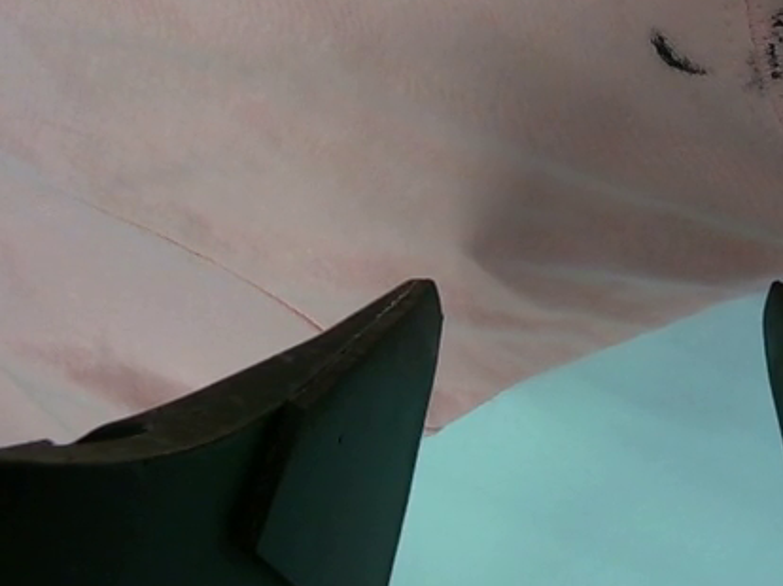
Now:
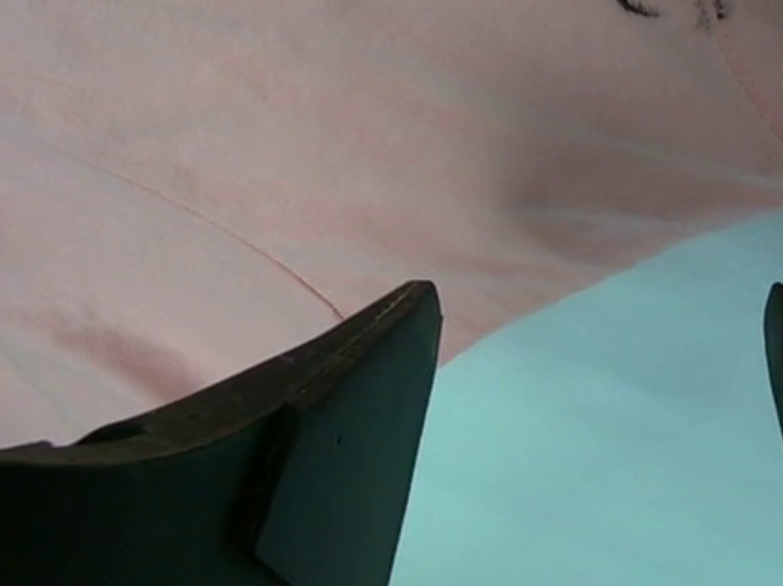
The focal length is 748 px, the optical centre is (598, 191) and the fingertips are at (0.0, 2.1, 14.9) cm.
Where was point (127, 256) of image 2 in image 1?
[140, 297]
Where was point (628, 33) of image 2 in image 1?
[671, 89]
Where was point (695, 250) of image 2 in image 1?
[735, 312]
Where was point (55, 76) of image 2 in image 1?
[60, 121]
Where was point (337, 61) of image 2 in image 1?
[355, 110]
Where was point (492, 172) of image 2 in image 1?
[518, 228]
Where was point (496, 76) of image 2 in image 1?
[523, 130]
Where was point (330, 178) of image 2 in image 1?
[348, 228]
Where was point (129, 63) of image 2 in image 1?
[136, 108]
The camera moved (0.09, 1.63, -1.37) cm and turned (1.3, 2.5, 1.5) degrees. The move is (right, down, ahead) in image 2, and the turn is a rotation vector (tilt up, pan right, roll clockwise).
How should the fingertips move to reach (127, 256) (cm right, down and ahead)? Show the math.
In image 1: (140, 297)
Lens distortion: small
Corrected for the turn = (140, 297) rotated by (-1.3, -2.5, -1.5) degrees = (95, 330)
Shift in y = 330 − 256 = 74 px
Pixels from centre = 330 − 191 = 139 px
Depth = (focal length × move down − pixels from centre × move ahead) ÷ shift = (748 × 1.63 − 139 × (-1.37)) ÷ 74 = (1219.24 − (-190.43)) ÷ 74 = 1409.67 ÷ 74 = 19.0 cm
Right of the camera ≈ -12.1 cm
Down from the camera ≈ 1.7 cm
Offset = (right, down, depth) − fingertips = (-12.1, 1.7, 19.0) − (0.0, 2.1, 14.9) = (-12.1, -0.4, 4.1) cm
Between the fingers? no
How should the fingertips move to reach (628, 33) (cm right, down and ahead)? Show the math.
In image 1: (671, 89)
Lens distortion: small
Corrected for the turn = (671, 89) rotated by (-1.3, -2.5, -1.5) degrees = (636, 105)
Shift in y = 105 − 33 = 72 px
Pixels from centre = 105 − 191 = -86 px
Depth = (focal length × move down − pixels from centre × move ahead) ÷ shift = (748 × 1.63 − (-86) × (-1.37)) ÷ 72 = (1219.24 − 117.82) ÷ 72 = 1101.42 ÷ 72 = 15.3 cm
Right of the camera = (x − centre x) × depth ÷ focal length = (628 − 598) × 15.3 ÷ 748 = 0.6 cm
Down from the camera = (y − centre y) × depth ÷ focal length = (33 − 191) × 15.3 ÷ 748 = -3.2 cm
Offset = (right, down, depth) − fingertips = (0.6, -3.2, 15.3) − (0.0, 2.1, 14.9) = (0.6, -5.3, 0.4) cm
Between the fingers? no
